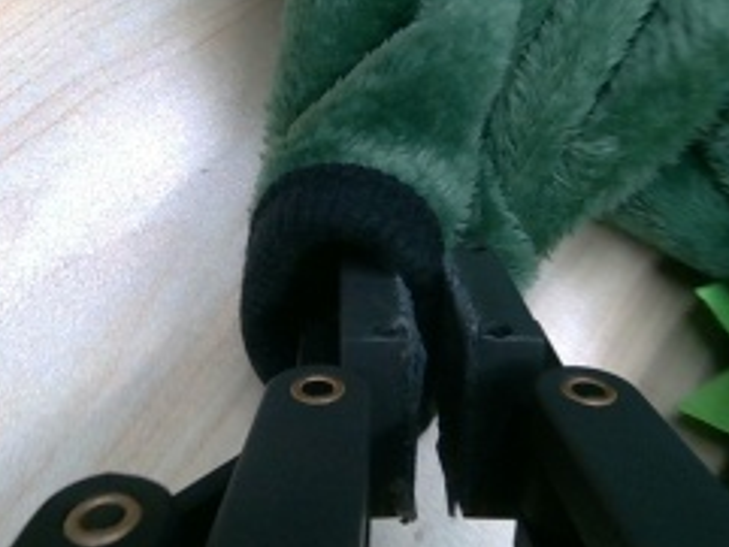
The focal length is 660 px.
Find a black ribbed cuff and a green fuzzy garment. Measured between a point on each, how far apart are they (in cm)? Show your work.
Black ribbed cuff: pixel (337, 210), depth: about 8.4 cm
Green fuzzy garment: pixel (633, 55), depth: about 12.5 cm
Gap across the image: about 6.4 cm
Depth gap = 12.5 - 8.4 = 4.1 cm
Total distance = sqrt(gap across the image^2 + depth gap^2) = sqrt(6.4^2 + 4.1^2) = 7.6 cm
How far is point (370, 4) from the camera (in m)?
0.10
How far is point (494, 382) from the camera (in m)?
0.07
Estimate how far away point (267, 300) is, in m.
0.09
